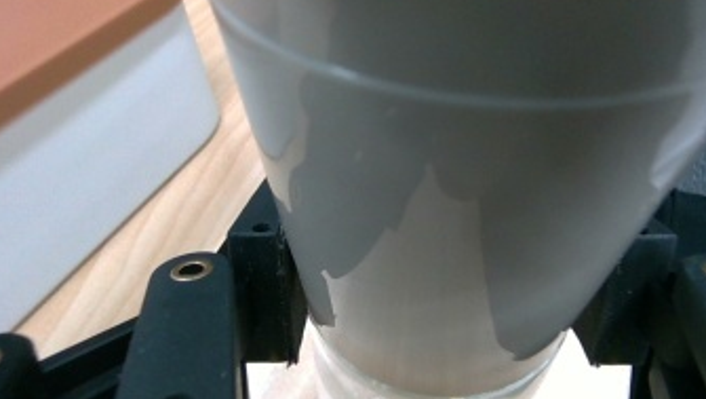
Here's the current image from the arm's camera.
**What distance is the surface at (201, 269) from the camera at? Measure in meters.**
Roughly 0.077 meters.

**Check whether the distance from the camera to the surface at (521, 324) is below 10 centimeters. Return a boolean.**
True

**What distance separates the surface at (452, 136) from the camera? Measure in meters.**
Roughly 0.046 meters.

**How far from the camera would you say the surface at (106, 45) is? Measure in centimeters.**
Roughly 20.2 centimeters.

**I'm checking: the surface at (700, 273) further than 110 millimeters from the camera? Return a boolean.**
False

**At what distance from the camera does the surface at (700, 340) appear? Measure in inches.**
Roughly 2.4 inches.

